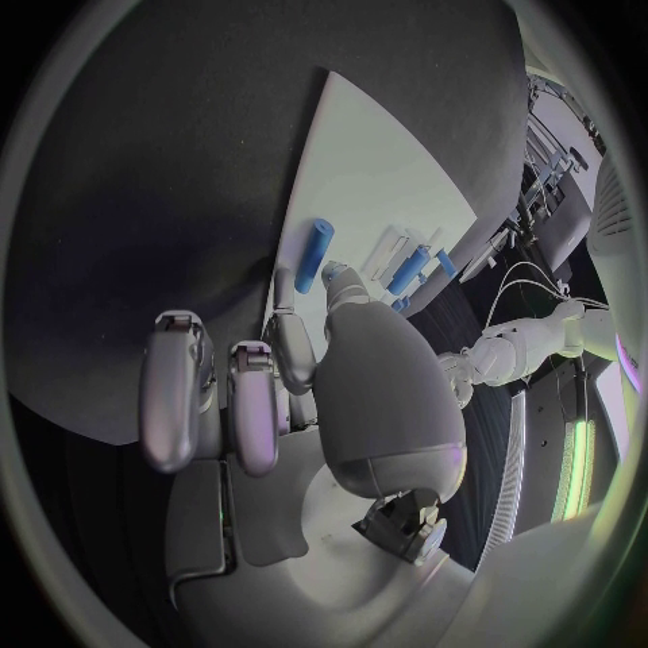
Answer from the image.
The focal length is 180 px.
Query: distance from camera to the spot at pixel (326,224)? [cm] Number only.
Result: 10.8
Query: distance from camera to the spot at pixel (236,273)? [cm] Number only.
Result: 11.6
Query: distance from camera to the spot at pixel (397,277)? [cm] Number only.
Result: 20.1
Query: distance from camera to the spot at pixel (261,303)? [cm] Number only.
Result: 15.5
Query: distance from camera to the spot at pixel (265,130)? [cm] Number only.
Result: 6.1
